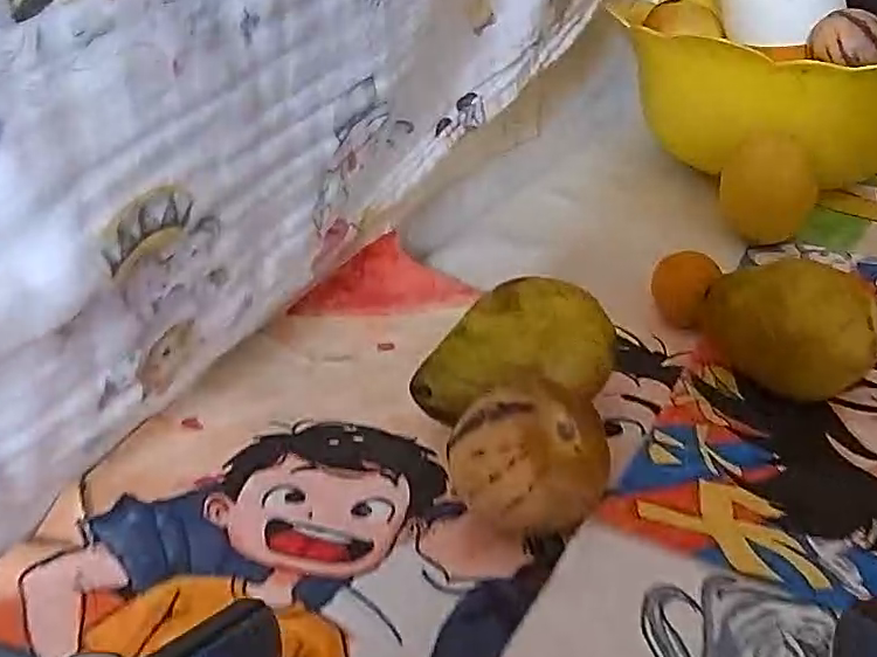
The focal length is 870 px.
(1) What is the distance between the camera and the yellow fruit located at 767,189?
Solution: Looks like 433 mm.
(2) What's the z-distance of the striped brown-yellow melon fruit located at 526,460 from the camera?
Solution: I'd say 247 mm.
(3) Give your best guess for how wide the striped brown-yellow melon fruit located at 526,460 is.
Solution: That'd be about 48 mm.
(4) width check, the yellow fruit located at 767,189 vs 90 mm: is it wider
Write 1 for yes and 0 for no.
Solution: 0
